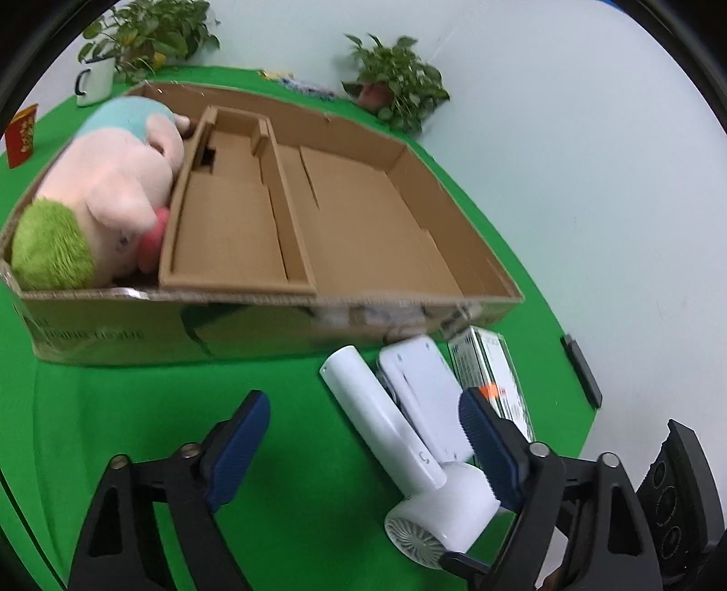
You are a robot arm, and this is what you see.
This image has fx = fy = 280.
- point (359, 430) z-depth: 19.3 cm
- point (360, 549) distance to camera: 15.1 cm
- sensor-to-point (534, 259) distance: 69.1 cm
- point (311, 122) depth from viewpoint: 38.6 cm
